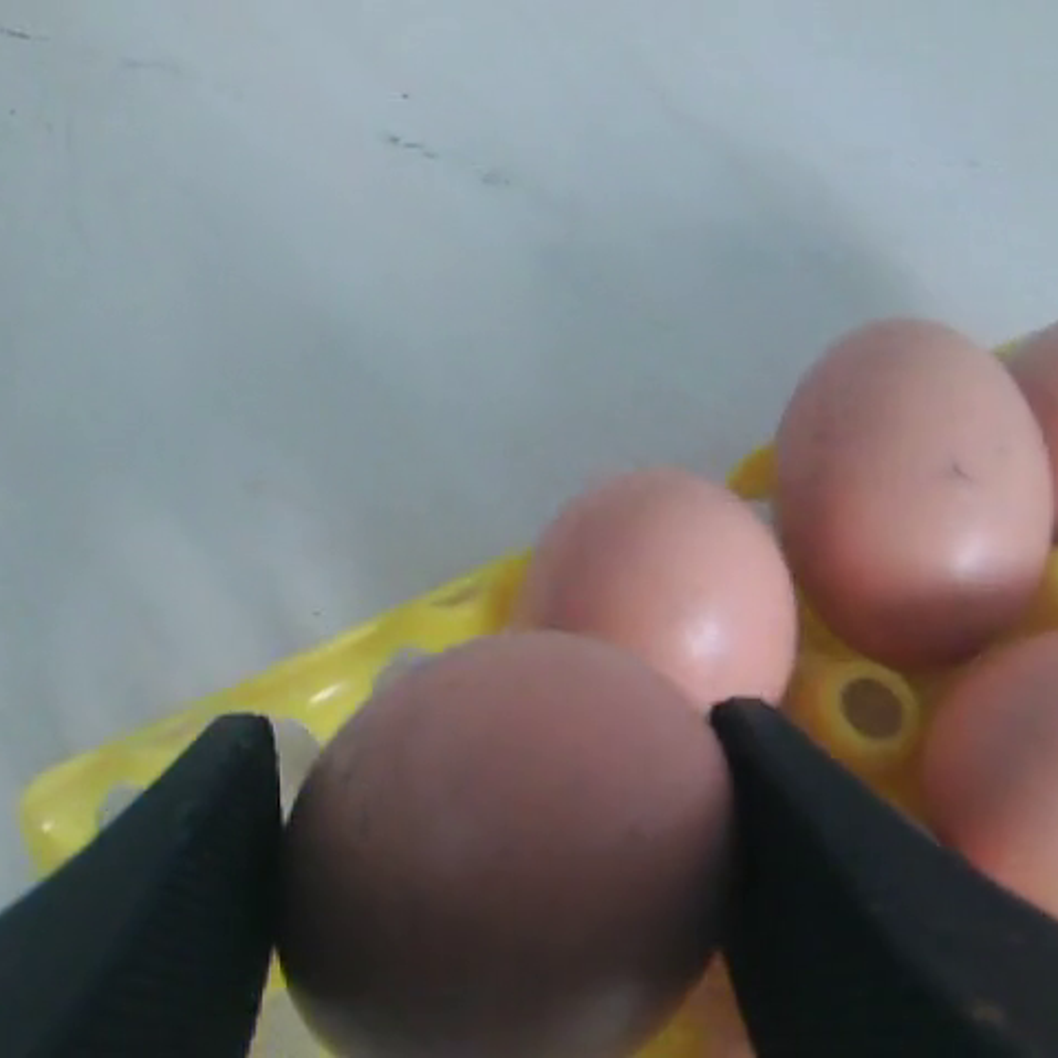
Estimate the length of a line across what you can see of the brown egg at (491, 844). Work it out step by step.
Physical size ~ 4.1 cm
Opposite edges: (285, 844), (726, 844)
Size in the image = 726 - 285 = 441 px
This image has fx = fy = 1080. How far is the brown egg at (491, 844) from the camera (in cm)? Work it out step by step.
Depth = focal length * physical size / size in the image = 1080 * 4.1 / 441 = 10.0 cm
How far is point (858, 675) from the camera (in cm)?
16.8
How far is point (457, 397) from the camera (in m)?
0.250
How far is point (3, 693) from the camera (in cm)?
21.2
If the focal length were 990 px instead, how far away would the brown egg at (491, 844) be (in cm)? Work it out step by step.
Depth = focal length * physical size / size in the image = 990 * 4.1 / 441 = 9.2 cm
